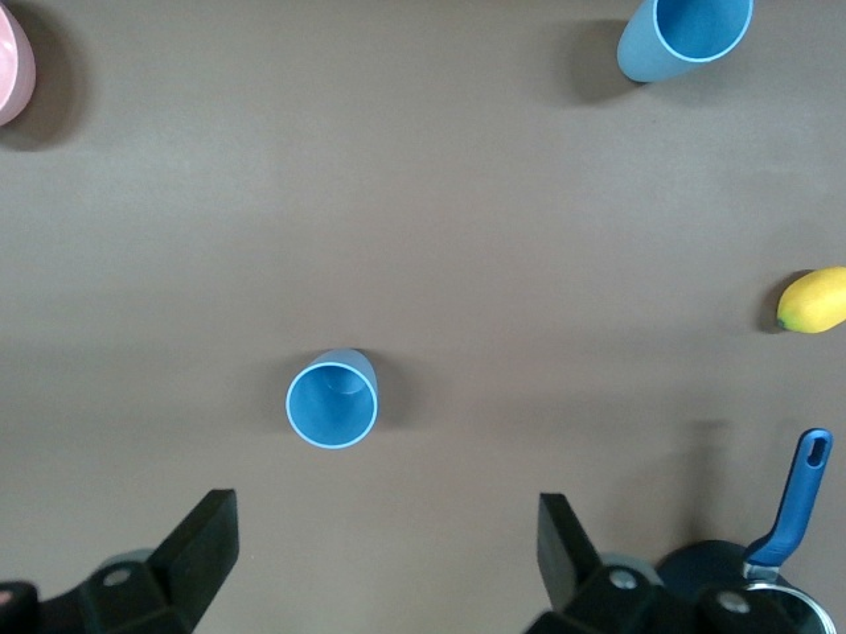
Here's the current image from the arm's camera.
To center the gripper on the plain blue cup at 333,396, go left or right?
Left.

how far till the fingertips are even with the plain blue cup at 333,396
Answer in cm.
About 36.2 centimetres.

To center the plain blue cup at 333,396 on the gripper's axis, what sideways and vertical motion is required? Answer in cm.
Left: 8.2 centimetres and down: 6.3 centimetres.

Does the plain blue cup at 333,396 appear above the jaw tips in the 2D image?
Yes.

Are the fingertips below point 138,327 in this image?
Yes.

